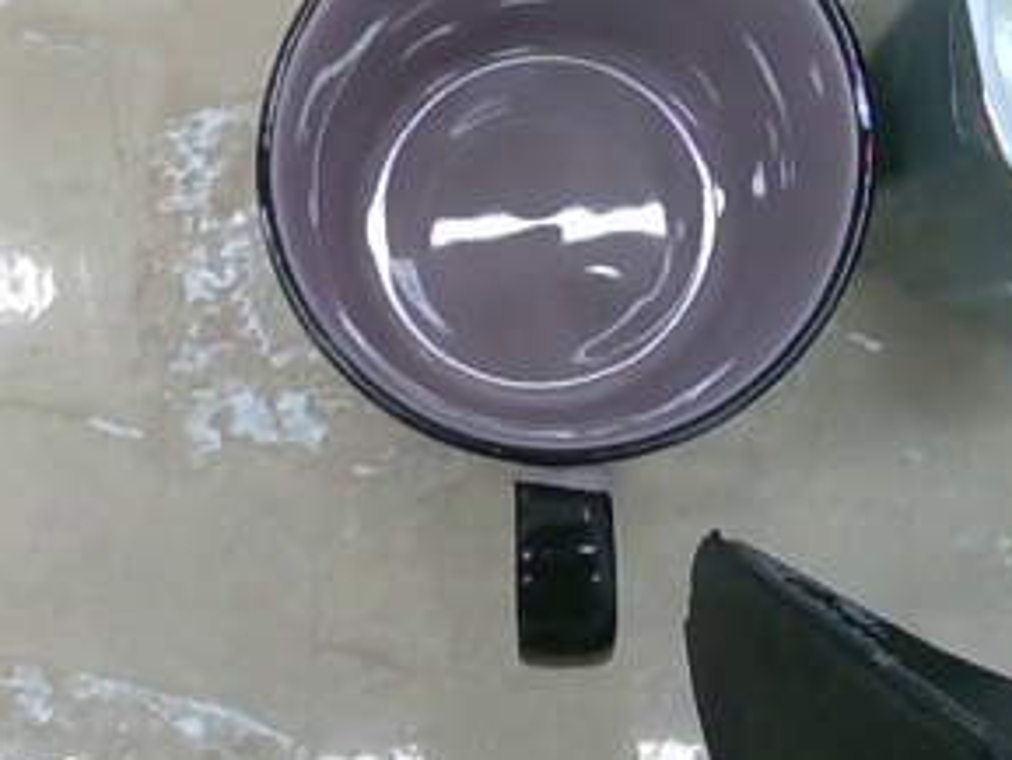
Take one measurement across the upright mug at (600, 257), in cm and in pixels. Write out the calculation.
Physical size ~ 8.6 cm
Opposite edges: (283, 50), (781, 375)
Size in pixels = sqrt((781 - 283)**2 + (375 - 50)**2) = 595 px
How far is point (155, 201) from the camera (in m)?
0.295
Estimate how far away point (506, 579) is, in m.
0.286
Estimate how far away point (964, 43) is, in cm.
17.0
